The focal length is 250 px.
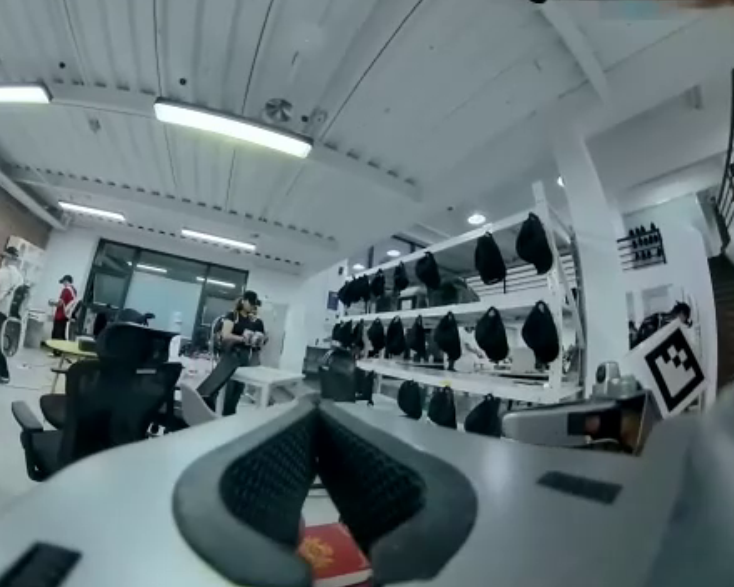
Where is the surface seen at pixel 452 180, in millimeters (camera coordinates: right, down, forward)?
(911, -1129, 2456)

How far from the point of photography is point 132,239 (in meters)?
3.189

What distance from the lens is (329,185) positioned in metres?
2.692

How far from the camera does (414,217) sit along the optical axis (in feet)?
10.667

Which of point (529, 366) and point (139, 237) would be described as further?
point (139, 237)

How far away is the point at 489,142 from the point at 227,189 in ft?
9.591

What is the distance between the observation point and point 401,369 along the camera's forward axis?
179.2 cm

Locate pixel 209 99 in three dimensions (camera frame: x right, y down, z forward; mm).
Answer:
(-1172, -1563, 1401)

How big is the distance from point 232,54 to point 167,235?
12.247 ft

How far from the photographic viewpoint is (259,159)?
219.7cm

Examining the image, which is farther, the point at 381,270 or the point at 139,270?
the point at 139,270

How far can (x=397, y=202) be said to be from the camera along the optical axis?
2993mm

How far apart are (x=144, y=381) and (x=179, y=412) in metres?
1.018

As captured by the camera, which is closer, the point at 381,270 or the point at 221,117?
the point at 221,117

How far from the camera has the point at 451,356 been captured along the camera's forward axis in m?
1.421

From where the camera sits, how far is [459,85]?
57.06 inches

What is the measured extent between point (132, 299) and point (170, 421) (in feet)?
11.049
